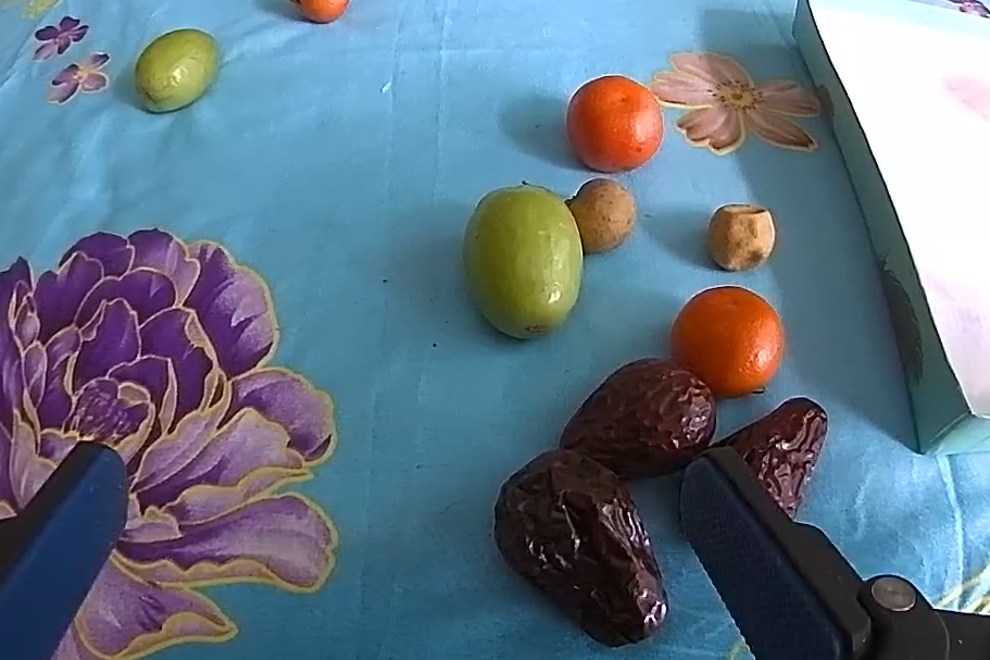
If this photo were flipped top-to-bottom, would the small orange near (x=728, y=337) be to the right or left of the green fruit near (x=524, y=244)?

right

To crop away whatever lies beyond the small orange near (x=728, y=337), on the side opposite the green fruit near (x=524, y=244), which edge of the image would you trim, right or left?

right

